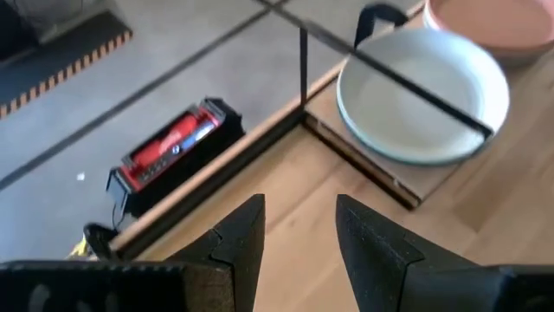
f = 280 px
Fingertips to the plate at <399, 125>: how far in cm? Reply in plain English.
approx 31.1 cm
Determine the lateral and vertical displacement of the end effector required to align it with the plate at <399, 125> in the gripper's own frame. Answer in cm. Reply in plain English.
Go 15.0 cm to the right and 3.1 cm down.
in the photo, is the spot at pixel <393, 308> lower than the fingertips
Yes.
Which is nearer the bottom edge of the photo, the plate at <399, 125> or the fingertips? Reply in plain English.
The fingertips are nearer the bottom of the photo than the plate at <399, 125>.
